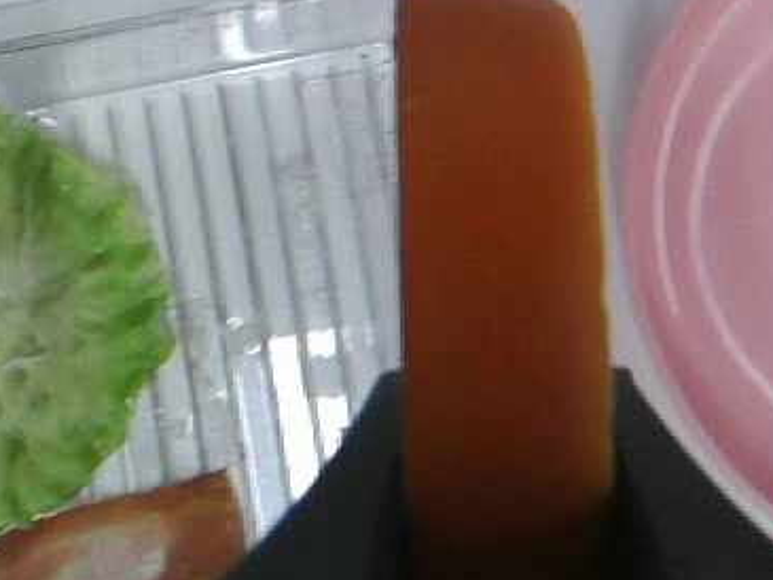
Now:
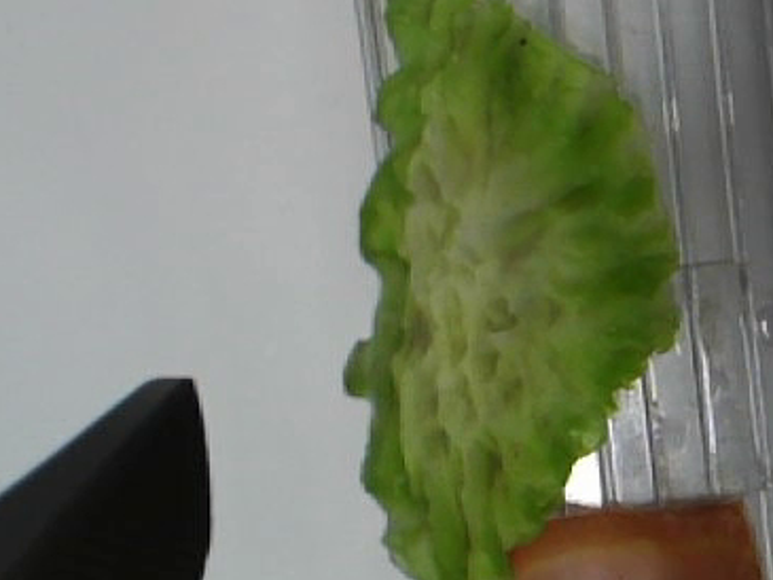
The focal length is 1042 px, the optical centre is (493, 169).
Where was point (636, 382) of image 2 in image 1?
[144, 390]
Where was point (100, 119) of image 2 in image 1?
out of view
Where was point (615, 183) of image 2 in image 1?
[122, 248]
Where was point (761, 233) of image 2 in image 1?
[231, 275]
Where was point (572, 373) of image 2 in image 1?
[95, 389]
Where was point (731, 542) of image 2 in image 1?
[221, 501]
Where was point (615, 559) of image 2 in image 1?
[135, 530]
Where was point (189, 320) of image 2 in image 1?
out of view
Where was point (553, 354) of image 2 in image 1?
[77, 374]
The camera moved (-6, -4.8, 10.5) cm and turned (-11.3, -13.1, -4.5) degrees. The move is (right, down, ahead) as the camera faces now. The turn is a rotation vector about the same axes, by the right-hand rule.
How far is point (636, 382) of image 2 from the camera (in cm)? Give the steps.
Match in image 1: (144, 390)
Lens distortion: small
Corrected for the turn = (144, 390) rotated by (11.3, 13.1, 4.5) degrees = (392, 158)
Disparity in x = 392 − 636 = -244 px
Pixels from centre = 392 − 493 = -101 px
Depth = (focal length × move right − pixels from centre × move ahead) / disparity = (1042 × (-6) − (-101) × 10.5) / (-244) = (-6252 − (-1060.5)) / (-244) = -5191.5 / (-244) = 21.3 cm
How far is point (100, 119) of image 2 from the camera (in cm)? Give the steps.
Match in image 1: out of view, so can't triangulate
Depth ≈ 23.5 cm
